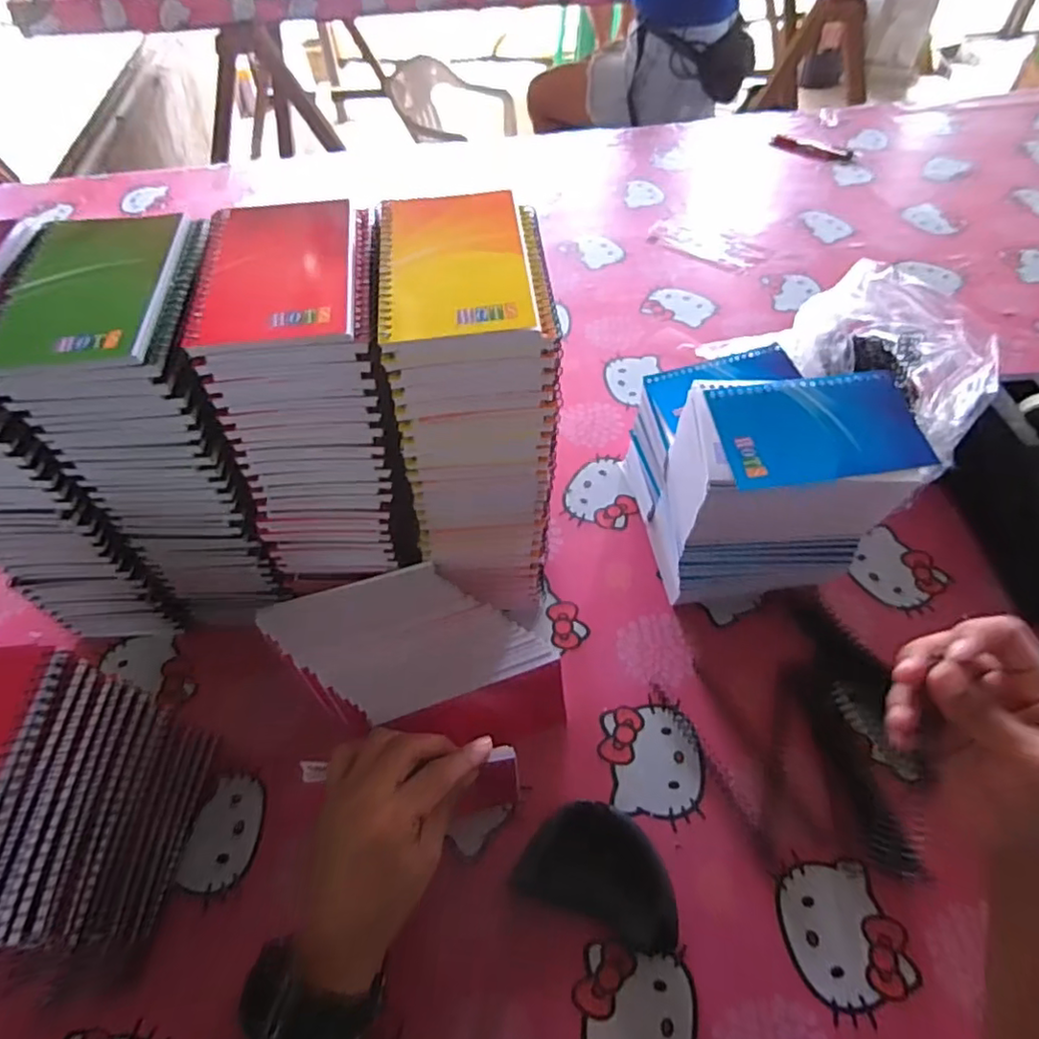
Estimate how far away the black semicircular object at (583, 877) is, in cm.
41.0
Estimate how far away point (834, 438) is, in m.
0.402
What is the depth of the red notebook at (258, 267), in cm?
34.6
